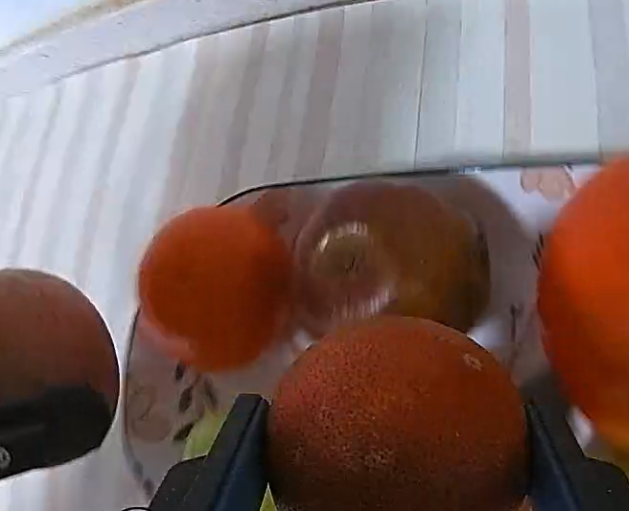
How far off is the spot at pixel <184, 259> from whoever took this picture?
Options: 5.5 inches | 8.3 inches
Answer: 8.3 inches
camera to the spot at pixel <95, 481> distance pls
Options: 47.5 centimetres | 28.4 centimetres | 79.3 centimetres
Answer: 28.4 centimetres
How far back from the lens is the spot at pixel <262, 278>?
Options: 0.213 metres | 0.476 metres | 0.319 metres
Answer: 0.213 metres
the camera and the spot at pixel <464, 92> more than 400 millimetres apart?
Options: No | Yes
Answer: No
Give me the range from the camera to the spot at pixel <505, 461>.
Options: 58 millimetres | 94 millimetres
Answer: 94 millimetres
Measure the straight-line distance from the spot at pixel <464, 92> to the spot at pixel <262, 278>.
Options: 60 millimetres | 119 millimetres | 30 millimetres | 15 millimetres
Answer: 119 millimetres
